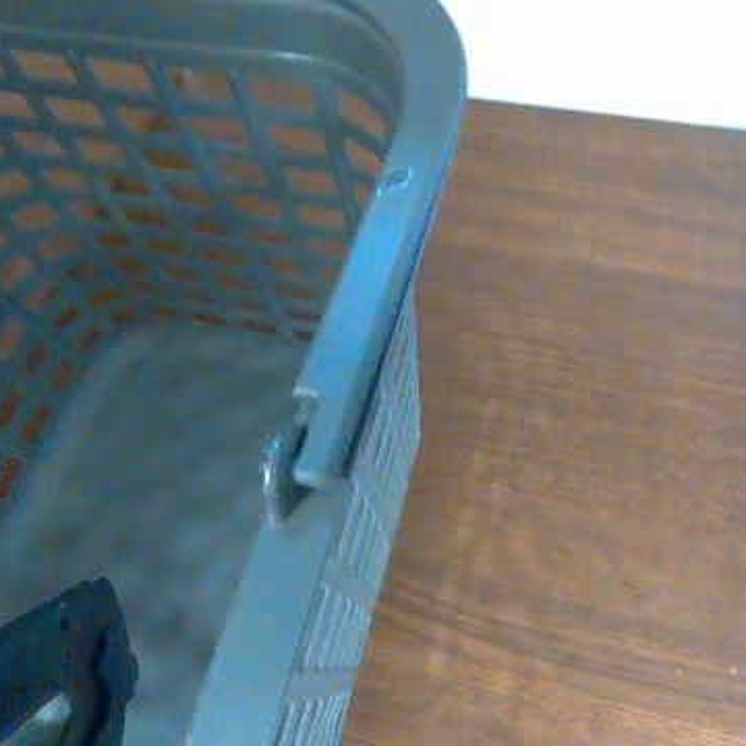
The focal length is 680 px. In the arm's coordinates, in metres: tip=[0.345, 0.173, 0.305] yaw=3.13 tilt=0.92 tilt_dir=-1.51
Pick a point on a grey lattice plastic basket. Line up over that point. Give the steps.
Grey lattice plastic basket: at (96, 168)
Where the gripper would land: (510, 686)
Gap right in the picture: about -0.199 m
Gap up in the picture: about 0.233 m
Picture right, in the arm's axes = (cos(yaw), sin(yaw)) = (cos(3.13), sin(3.13)) = (-1.000, 0.012)
Picture up, in the arm's axes = (-sin(yaw), cos(yaw)) = (-0.012, -1.000)
Move = gap right * picture right + gap up * picture up = -0.199 * (-1.000, 0.012) + 0.233 * (-0.012, -1.000) = (0.196, -0.235) m
New position = tip + move = (0.345, 0.173) + (0.196, -0.235) = (0.541, -0.062) m
Length of the move = sqrt(0.196^2 + (-0.235)^2) = 0.306 m
Lined up already (within 0.02 m)? 0.306 >= 0.02, so no
